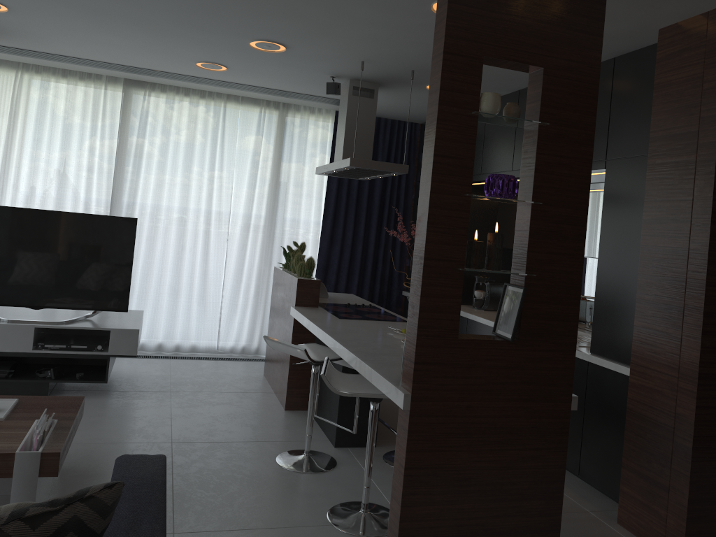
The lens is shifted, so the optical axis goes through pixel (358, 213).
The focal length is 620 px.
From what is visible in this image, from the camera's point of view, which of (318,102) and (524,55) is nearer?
(524,55)

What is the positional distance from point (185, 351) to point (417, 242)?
4173 millimetres

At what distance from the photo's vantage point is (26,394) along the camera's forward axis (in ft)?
13.9

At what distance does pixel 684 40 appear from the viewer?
9.98ft

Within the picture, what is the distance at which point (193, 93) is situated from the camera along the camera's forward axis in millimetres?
5969

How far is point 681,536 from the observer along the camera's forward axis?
2772 mm

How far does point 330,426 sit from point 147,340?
8.70 ft

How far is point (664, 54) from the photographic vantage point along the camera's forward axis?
3.16 metres

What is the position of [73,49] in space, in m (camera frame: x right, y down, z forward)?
(-2.22, -1.28, 4.83)

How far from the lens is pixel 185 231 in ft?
19.6

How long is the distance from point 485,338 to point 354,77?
2.89m

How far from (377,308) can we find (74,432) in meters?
2.41

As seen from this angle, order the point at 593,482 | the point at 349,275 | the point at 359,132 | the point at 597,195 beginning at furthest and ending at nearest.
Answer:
the point at 349,275, the point at 359,132, the point at 597,195, the point at 593,482

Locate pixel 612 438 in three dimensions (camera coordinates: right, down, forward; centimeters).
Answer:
(141, 125, 344)

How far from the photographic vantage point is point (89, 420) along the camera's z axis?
154 inches

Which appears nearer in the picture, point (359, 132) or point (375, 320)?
point (375, 320)

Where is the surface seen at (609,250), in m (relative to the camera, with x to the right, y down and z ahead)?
(1.47, 0.22, 3.61)

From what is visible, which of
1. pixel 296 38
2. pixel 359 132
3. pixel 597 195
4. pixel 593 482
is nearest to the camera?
pixel 593 482

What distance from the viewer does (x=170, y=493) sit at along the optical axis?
3.00m

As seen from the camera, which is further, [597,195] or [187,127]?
[187,127]

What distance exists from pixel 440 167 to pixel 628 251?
5.40 ft

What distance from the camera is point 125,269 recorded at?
180 inches

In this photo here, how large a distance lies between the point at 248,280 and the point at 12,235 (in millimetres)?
2300
